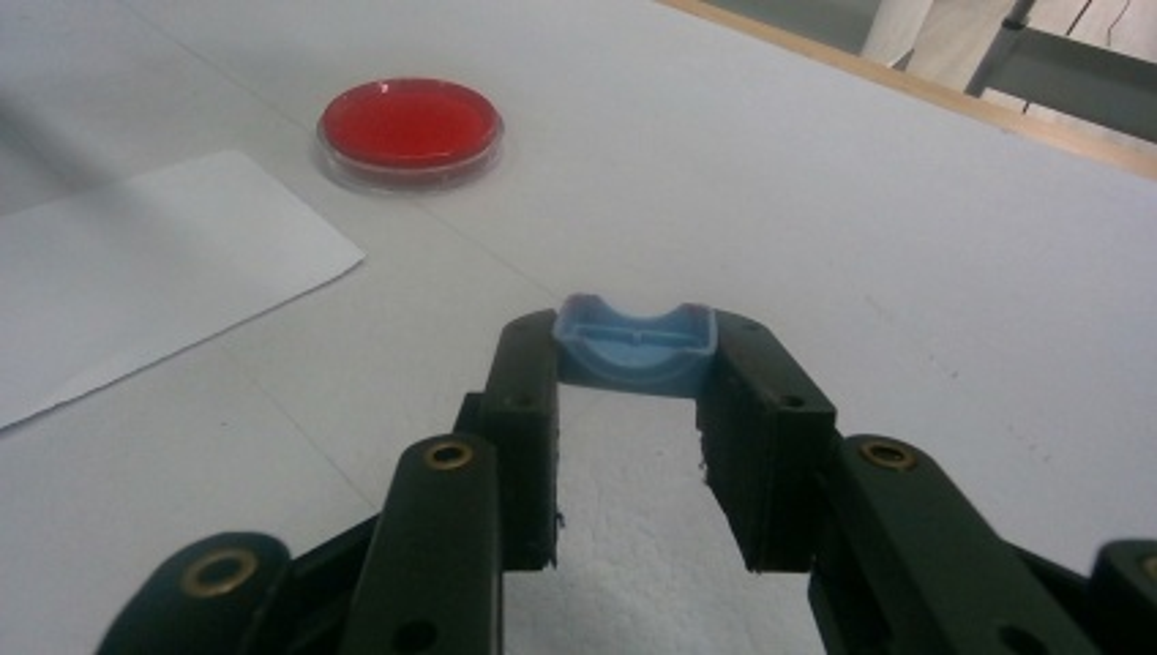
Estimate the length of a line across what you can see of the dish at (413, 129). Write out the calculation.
True span ≈ 7.5 cm
Edge pixels: (320, 133), (500, 133)
Span in the image = 500 − 320 = 180 px
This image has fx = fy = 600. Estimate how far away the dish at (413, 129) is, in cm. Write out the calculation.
Distance = focal length × true span / span in the image = 600 × 7.5 / 180 = 25.0 cm
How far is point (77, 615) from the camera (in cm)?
12.7
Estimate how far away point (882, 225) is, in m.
0.26
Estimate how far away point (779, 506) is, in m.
0.07
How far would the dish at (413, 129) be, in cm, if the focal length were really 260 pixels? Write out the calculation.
Distance = focal length × true span / span in the image = 260 × 7.5 / 180 = 10.8 cm
